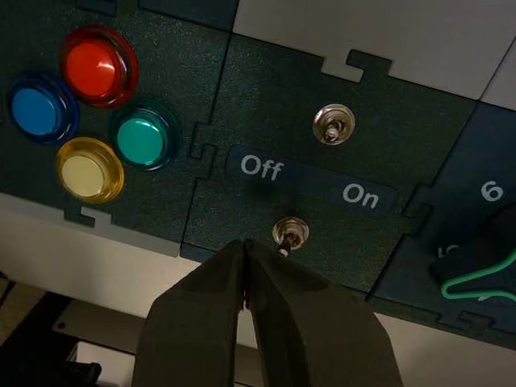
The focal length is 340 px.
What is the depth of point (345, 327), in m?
0.072
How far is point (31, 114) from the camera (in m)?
0.147
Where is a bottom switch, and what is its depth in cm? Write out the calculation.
Pixel: (289, 234)
Endpoints: (281, 218), (299, 249)
Span in the image = sqrt((299 - 281)^2 + (249 - 218)^2) = 36 px
Real span ≈ 1.8 cm
Distance = focal length * real span / span in the image = 340 * 1.8 / 36 = 17.0 cm
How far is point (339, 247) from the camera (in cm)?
16.5
